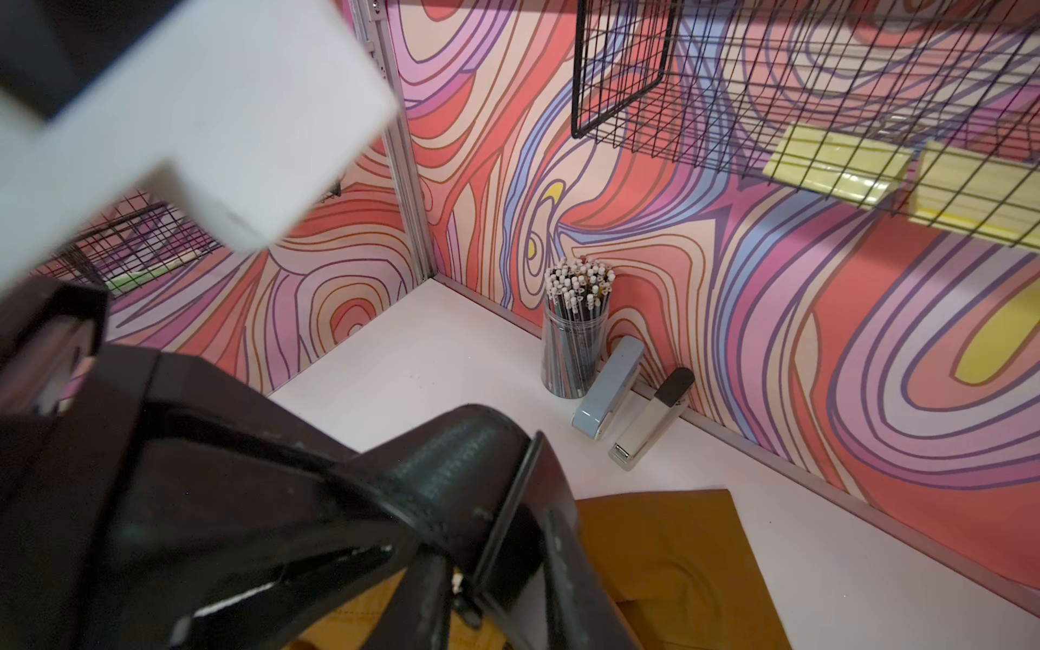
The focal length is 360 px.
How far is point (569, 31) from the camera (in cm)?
39.2
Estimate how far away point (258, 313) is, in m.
0.581
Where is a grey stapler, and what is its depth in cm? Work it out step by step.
Pixel: (615, 380)
Endpoints: (583, 432), (639, 340)
Apparent span = √((639 - 583)² + (432 - 340)²) = 108 px
Real span ≈ 15.1 cm
Depth = focal length × real span / apparent span = 360 × 15.1 / 108 = 50.3 cm
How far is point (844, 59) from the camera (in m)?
0.282
